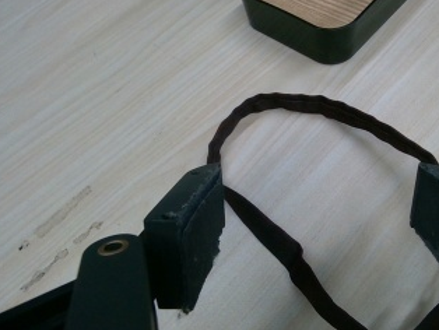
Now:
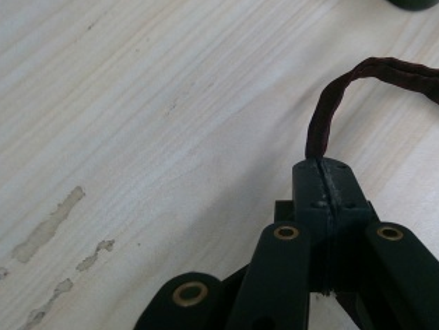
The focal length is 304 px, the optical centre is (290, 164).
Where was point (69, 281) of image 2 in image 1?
[66, 251]
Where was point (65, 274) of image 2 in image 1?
[65, 246]
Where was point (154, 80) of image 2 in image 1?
[150, 118]
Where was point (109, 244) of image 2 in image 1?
[99, 224]
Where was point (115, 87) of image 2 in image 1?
[125, 123]
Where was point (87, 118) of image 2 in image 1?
[104, 142]
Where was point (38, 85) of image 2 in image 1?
[79, 125]
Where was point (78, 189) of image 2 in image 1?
[88, 187]
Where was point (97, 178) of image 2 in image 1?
[101, 180]
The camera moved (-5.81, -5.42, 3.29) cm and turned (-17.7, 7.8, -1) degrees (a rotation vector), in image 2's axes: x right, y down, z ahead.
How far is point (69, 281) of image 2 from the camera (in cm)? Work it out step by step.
In image 1: (66, 251)
Lens distortion: small
Without the rotation = (66, 251) rotated by (17.7, -7.8, 1) degrees = (5, 155)
Parallax in y = 155 − 281 = -126 px
Pixels from centre = 155 − 164 = -9 px
Depth = (focal length × move down − pixels from centre × move ahead) / parallax = (304 × (-5.42) − (-9) × 3.29) / (-126) = (-1647.68 − (-29.61)) / (-126) = -1618.07 / (-126) = 12.8 cm
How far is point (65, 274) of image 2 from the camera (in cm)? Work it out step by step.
In image 1: (65, 246)
Lens distortion: small
Without the rotation = (65, 246) rotated by (17.7, -7.8, 1) degrees = (2, 149)
Parallax in y = 149 − 274 = -125 px
Pixels from centre = 149 − 164 = -15 px
Depth = (focal length × move down − pixels from centre × move ahead) / parallax = (304 × (-5.42) − (-15) × 3.29) / (-125) = (-1647.68 − (-49.35)) / (-125) = -1598.33 / (-125) = 12.8 cm
